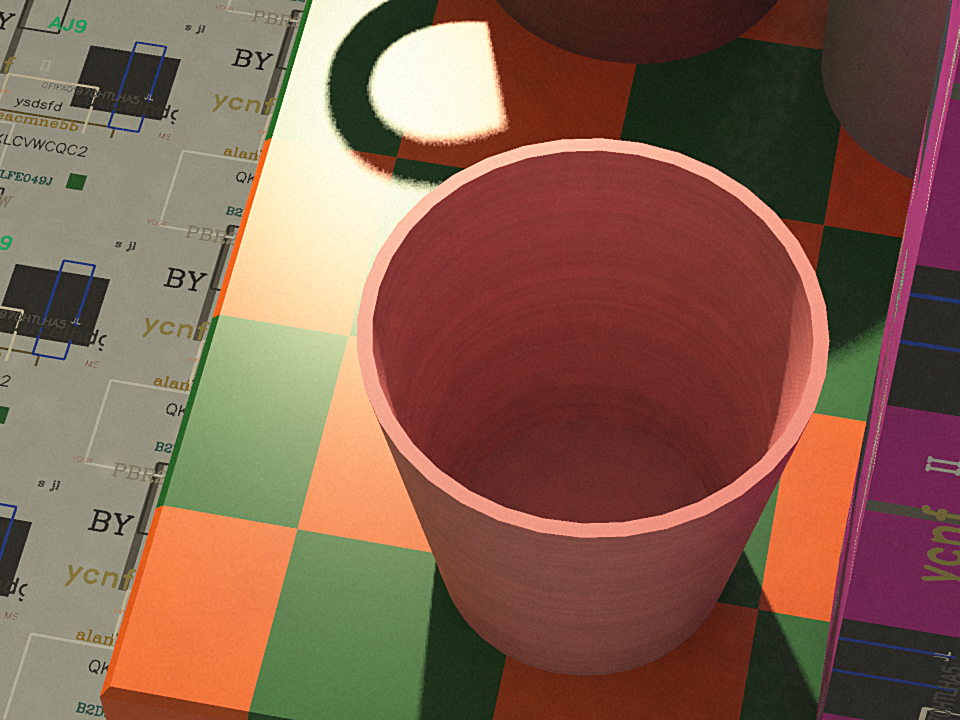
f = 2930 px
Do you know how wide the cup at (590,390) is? About 9 cm.
